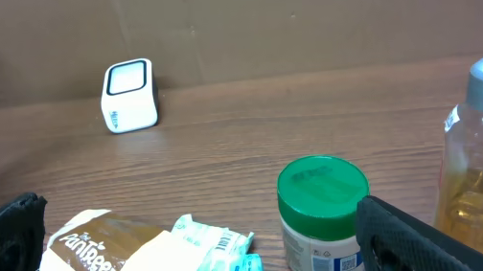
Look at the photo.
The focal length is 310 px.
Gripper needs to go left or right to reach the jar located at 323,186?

To bring the tool in line with the jar located at 323,186, nudge it right.

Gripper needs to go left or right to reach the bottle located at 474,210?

To bring the tool in line with the bottle located at 474,210, nudge it right.

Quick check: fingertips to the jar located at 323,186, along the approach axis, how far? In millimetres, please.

In the pointing direction, the distance still to close between the jaws and the jar located at 323,186 is 108 millimetres.

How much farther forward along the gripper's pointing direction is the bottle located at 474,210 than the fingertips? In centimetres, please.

Along where the gripper points, the separation between its tips and the bottle located at 474,210 is 8.1 centimetres.

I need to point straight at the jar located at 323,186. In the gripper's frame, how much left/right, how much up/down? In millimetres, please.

In the gripper's frame, pointing the fingers straight at the jar located at 323,186 calls for a shift of 84 millimetres to the right and 82 millimetres down.

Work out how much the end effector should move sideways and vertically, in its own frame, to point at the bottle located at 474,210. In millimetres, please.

To line the gripper up with the bottle located at 474,210 in its own frame, it should move 173 millimetres to the right and 78 millimetres down.

